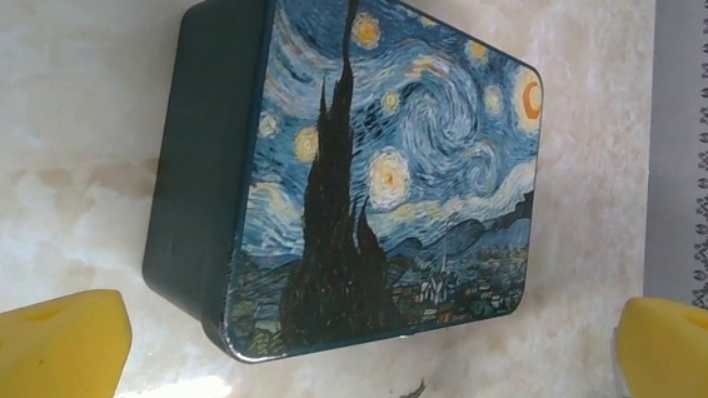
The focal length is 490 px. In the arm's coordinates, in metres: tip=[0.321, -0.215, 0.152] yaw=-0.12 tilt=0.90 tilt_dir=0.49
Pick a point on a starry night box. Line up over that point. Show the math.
Starry night box: pixel (343, 200)
Going straight down, the gripper lands at: (119, 229)
Offset right in the image ≈ 0.048 m
Offset up in the image ≈ 0.014 m
Image right, in the arm's axes = (cos(yaw), sin(yaw)) = (cos(-0.12), sin(-0.12)) = (0.993, -0.120)
Image up, in the arm's axes = (-sin(yaw), cos(yaw)) = (0.120, 0.993)
Move = offset right × image right + offset up × image up = 0.048 × (0.993, -0.120) + 0.014 × (0.120, 0.993) = (0.049, 0.008) m
New position = tip + move = (0.321, -0.215) + (0.049, 0.008) = (0.370, -0.207) m
Length of the move = √(0.049² + 0.008²) = 0.050 m
Lined up before the move (within 0.02 m)? 0.050 ≥ 0.02, so no
